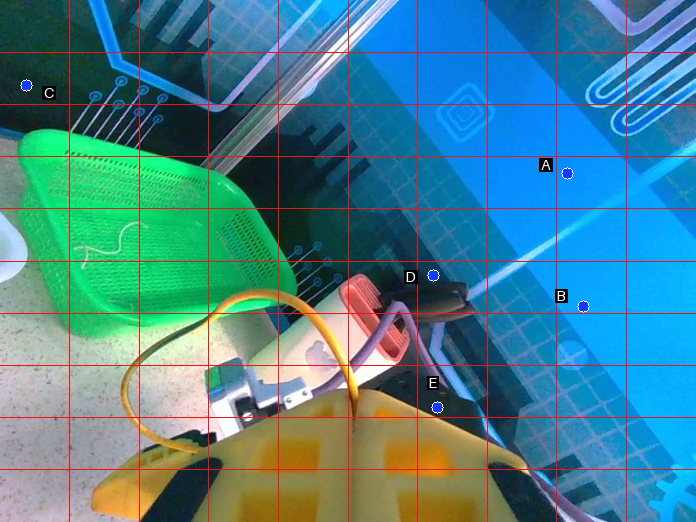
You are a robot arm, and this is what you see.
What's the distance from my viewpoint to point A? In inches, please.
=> Approximately 24.2 in
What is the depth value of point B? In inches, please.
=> Approximately 24.0 in
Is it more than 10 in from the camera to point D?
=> Yes
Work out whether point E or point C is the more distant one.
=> Point C
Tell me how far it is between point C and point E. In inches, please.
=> Approximately 25.2 in
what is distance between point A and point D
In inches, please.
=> Approximately 9.9 in
